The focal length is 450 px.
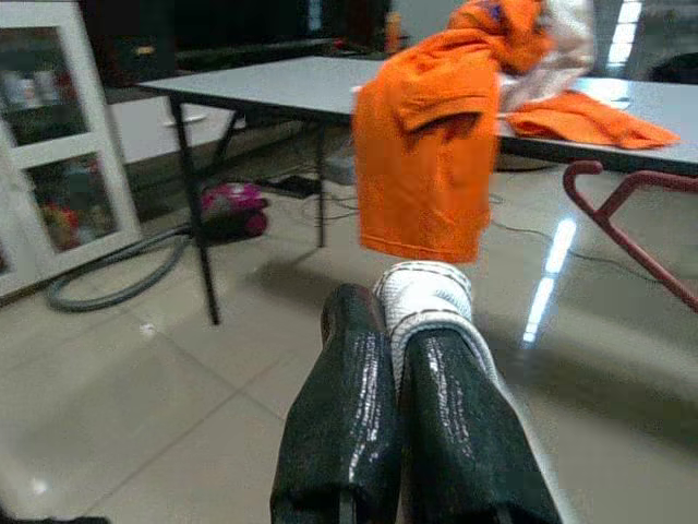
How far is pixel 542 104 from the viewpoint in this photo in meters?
0.677

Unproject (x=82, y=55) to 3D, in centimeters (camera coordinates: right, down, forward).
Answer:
(-76.0, -58.5, 123.5)

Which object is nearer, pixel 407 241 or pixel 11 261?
pixel 407 241

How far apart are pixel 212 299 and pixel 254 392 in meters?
0.300

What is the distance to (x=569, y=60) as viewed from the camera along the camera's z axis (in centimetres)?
69.0

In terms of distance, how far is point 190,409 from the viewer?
996 millimetres

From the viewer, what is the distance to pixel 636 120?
0.608 metres

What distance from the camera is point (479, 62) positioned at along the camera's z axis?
0.615m

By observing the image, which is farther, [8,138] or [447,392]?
[8,138]

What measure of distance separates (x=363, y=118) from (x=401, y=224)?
170 millimetres

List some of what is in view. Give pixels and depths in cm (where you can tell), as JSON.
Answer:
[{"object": "grey hose", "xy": [109, 273]}, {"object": "white garment", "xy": [426, 294], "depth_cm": 8.9}]

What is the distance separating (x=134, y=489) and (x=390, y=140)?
31.67 inches

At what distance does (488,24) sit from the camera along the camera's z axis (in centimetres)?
66.4

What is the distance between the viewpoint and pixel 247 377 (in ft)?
3.516

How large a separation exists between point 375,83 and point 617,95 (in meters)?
0.508

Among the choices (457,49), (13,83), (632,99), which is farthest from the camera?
(13,83)

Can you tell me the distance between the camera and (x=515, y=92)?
2.240ft

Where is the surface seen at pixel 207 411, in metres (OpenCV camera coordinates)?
(-0.324, 0.334, 0.992)
